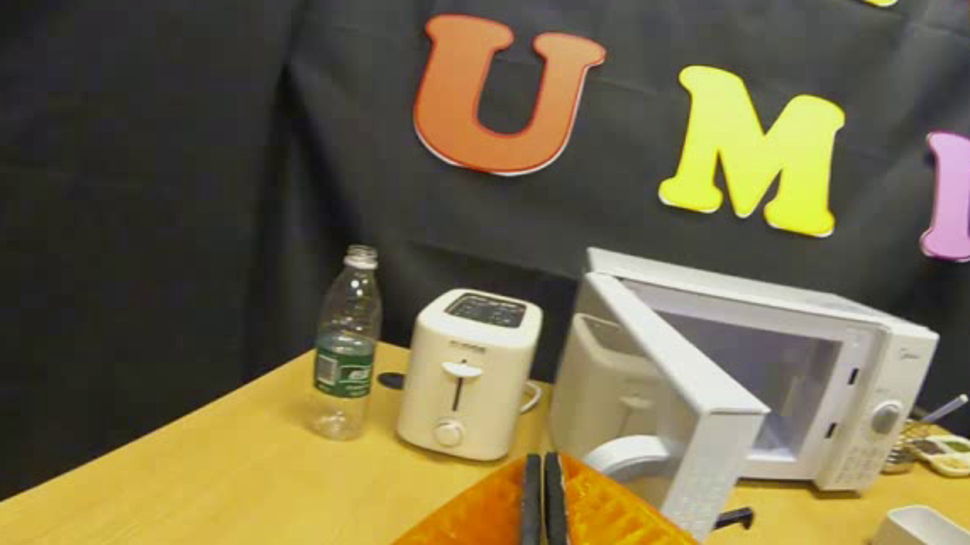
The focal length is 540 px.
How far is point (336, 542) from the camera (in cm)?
30.1
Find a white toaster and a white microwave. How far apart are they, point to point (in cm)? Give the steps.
White toaster: at (474, 334), depth ≈ 48.6 cm
White microwave: at (806, 388), depth ≈ 53.0 cm
Offset in the image plane ≈ 36.7 cm
Depth offset = 53.0 - 48.6 = 4.4 cm
Straight-line distance = sqrt(offset in the image plane^2 + depth offset^2) = sqrt(36.7^2 + 4.4^2) = 37.0 cm
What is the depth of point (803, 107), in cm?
91.2
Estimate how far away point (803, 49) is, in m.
0.920
